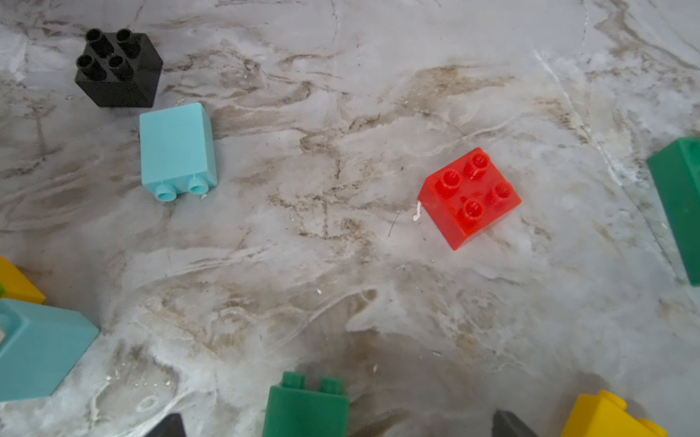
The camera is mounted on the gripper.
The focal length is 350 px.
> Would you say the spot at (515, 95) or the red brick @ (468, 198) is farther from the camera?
the spot at (515, 95)
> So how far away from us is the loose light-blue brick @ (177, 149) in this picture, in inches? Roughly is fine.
7 inches
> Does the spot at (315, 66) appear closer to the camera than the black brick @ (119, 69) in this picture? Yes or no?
no
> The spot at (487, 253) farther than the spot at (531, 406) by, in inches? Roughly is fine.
1 inch
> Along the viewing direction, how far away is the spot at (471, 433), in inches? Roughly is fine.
6 inches
